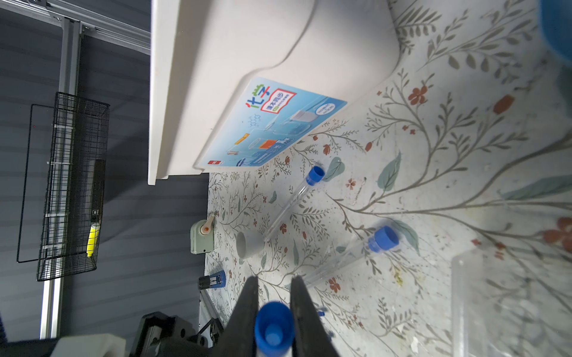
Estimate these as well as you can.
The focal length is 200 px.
To hold on to the blue lid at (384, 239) for as long as possible while panning, which way should the camera go, right or left?
A: right
B: left
-> A
If the image is split into two equal columns numbered 0 and 1 from the left, which holds the blue lid, column 0 or column 1?
A: column 1
B: column 0
-> A
